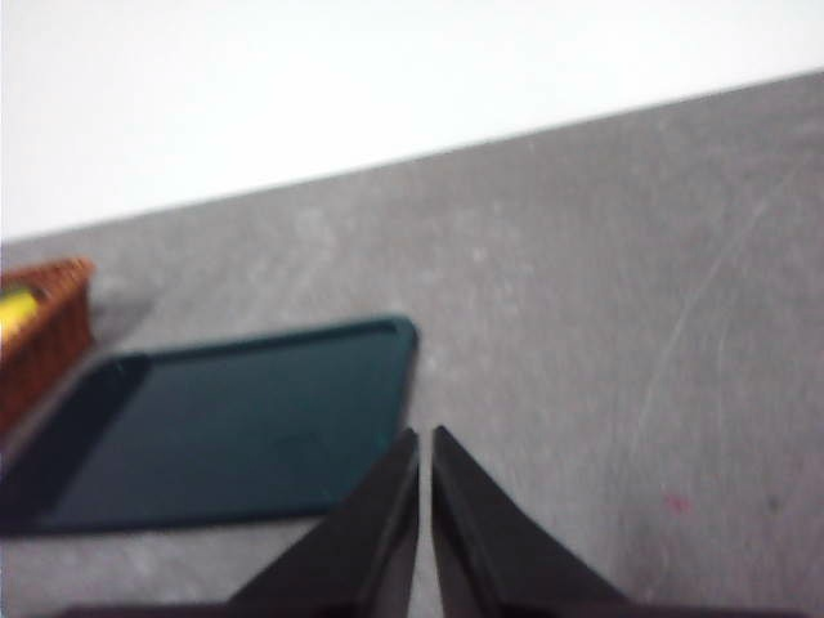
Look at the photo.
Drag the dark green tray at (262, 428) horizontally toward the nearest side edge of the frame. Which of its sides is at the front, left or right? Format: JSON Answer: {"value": "left"}
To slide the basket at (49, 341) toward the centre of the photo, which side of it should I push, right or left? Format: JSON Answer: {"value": "left"}
